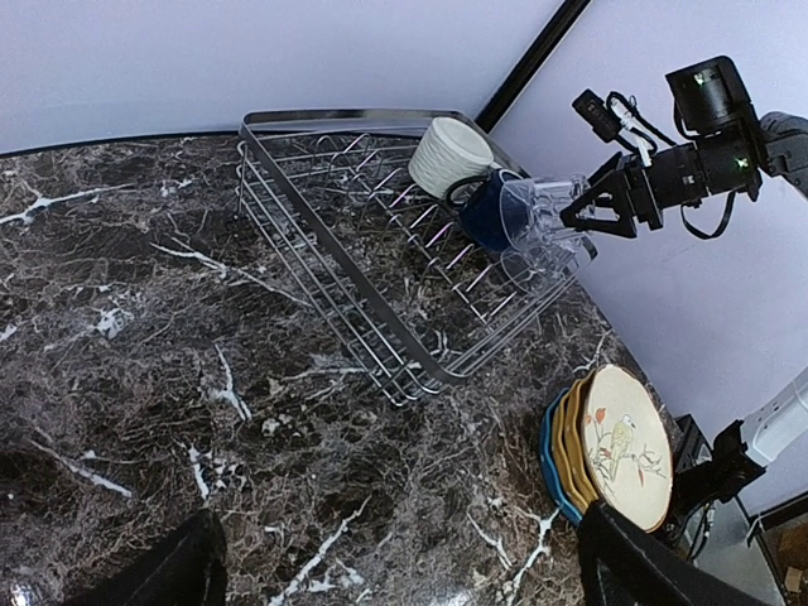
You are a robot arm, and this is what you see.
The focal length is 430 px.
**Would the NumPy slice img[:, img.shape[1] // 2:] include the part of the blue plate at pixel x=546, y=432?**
yes

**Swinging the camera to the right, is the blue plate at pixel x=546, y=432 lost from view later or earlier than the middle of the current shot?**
later

